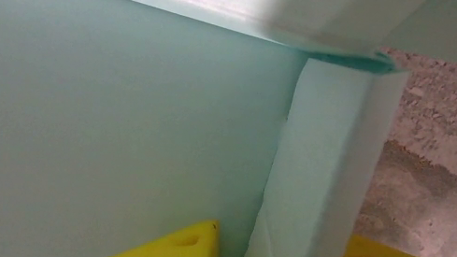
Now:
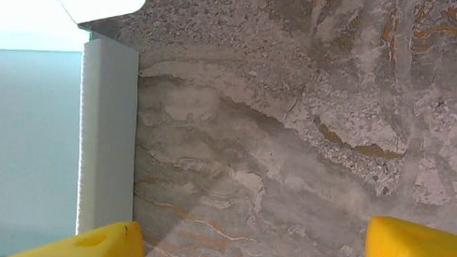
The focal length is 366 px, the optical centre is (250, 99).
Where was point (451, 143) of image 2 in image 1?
out of view
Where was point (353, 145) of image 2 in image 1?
out of view
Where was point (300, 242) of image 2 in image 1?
out of view
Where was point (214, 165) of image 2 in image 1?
hidden
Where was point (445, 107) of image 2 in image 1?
out of view
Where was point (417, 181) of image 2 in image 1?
out of view
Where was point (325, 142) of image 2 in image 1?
out of view
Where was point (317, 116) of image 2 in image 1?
out of view
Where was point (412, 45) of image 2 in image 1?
out of view
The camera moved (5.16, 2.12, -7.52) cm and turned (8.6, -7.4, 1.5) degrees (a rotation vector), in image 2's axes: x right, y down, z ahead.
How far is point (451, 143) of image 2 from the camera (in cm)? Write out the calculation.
Same point in image 1: out of view, so can't triangulate
Estimated depth ≈ 15.0 cm
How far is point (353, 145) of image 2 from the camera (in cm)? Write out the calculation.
Same point in image 1: out of view, so can't triangulate
Estimated depth ≈ 15.4 cm
